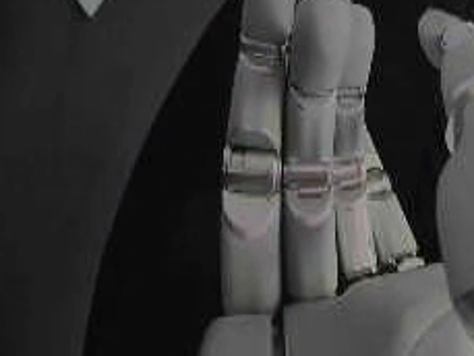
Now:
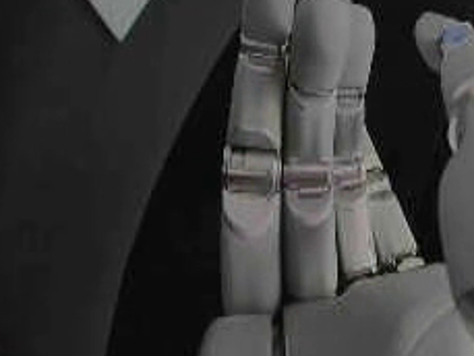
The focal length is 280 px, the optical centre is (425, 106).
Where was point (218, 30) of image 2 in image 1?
[200, 11]
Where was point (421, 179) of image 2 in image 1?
[410, 175]
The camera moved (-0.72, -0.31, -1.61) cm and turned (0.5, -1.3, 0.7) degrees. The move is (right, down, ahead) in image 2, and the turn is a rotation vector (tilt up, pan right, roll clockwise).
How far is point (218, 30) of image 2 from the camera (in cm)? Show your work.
Match in image 1: (200, 11)
Lens distortion: too large to triangulate
Depth by eye: about 20.9 cm
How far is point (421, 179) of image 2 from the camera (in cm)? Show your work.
Match in image 1: (410, 175)
Lens distortion: too large to triangulate
Depth by eye: about 64.2 cm
